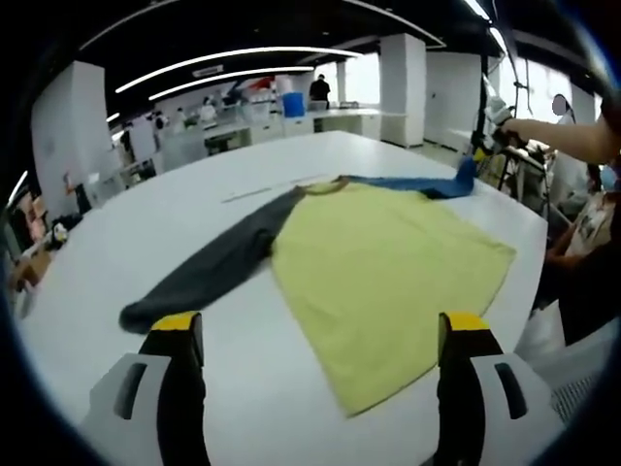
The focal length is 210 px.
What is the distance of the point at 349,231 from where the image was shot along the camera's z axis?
1.097 ft

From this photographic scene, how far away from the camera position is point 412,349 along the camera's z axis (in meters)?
0.168

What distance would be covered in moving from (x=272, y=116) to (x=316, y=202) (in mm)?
2265

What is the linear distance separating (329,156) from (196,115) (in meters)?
6.029

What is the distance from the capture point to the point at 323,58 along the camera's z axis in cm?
501.6

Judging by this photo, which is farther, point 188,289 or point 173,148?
point 173,148

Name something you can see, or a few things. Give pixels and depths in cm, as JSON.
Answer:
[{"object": "blue sleeve", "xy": [418, 184], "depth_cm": 46.8}, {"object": "dark grey sleeve", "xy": [213, 272], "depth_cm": 26.6}, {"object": "white table", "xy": [243, 388], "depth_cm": 14.3}, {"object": "standing person", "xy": [318, 89], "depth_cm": 387.9}]

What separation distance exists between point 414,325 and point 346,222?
20.8 centimetres

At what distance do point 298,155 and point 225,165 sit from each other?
0.288m

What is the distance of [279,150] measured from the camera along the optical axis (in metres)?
0.818

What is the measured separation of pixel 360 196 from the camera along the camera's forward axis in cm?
42.9

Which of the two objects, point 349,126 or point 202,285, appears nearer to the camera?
point 202,285

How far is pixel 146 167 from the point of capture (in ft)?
7.099

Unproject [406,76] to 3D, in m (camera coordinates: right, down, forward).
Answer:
(1.766, -3.065, 3.044)

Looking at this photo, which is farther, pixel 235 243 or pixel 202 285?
pixel 235 243

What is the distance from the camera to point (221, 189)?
0.525 m

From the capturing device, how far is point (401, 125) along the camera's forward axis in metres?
3.567

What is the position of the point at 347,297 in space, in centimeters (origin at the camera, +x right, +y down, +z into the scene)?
(3.5, 8.2, 23.2)
